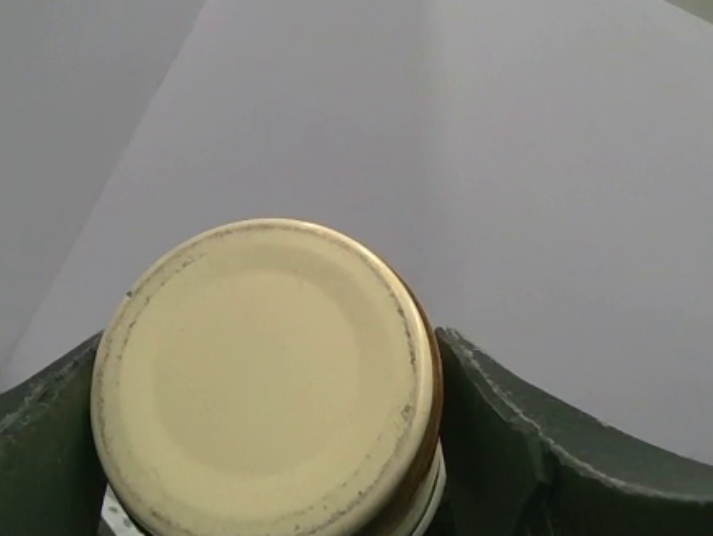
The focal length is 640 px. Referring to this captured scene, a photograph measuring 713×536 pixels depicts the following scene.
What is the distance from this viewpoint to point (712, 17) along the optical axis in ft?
6.756

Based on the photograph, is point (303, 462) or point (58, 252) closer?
point (303, 462)

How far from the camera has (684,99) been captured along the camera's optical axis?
0.753 m

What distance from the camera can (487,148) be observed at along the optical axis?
2.624 ft

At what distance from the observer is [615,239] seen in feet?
2.544

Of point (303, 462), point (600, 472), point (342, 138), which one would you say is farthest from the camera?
point (342, 138)

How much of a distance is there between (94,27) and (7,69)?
12.3cm

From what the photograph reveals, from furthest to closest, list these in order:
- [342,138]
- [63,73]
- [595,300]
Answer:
[342,138], [595,300], [63,73]

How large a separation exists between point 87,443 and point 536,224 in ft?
2.400

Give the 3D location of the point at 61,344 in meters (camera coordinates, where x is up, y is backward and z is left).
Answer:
(-0.115, -0.940, 0.443)

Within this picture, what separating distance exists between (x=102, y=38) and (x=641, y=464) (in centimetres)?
79.8

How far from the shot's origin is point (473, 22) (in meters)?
0.795

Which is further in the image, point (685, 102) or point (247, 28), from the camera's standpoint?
point (247, 28)

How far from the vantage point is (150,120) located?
899mm

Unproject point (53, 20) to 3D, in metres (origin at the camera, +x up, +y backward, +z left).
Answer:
(0.265, -0.652, 0.326)

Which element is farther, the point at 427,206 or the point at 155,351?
the point at 427,206

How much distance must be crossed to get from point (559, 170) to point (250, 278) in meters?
0.721

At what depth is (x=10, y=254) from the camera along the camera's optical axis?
2.664 feet

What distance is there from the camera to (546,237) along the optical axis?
79.1 cm

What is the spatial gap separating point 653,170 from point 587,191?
76mm

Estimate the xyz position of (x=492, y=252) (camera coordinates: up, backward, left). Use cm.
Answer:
(2.0, -80.6, -16.7)

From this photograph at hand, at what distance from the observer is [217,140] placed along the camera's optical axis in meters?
0.877

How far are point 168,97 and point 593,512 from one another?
91.5cm
